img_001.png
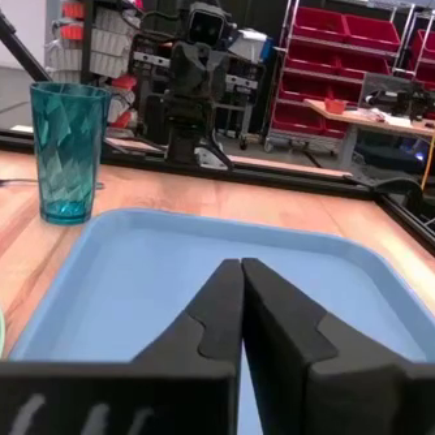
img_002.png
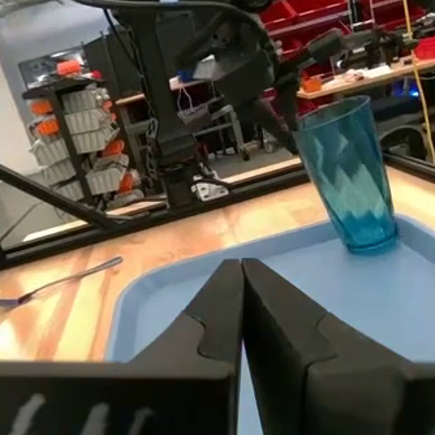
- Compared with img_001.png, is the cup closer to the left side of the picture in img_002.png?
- no
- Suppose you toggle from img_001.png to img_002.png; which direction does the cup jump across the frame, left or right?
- right
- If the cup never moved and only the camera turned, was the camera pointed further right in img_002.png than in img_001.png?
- no
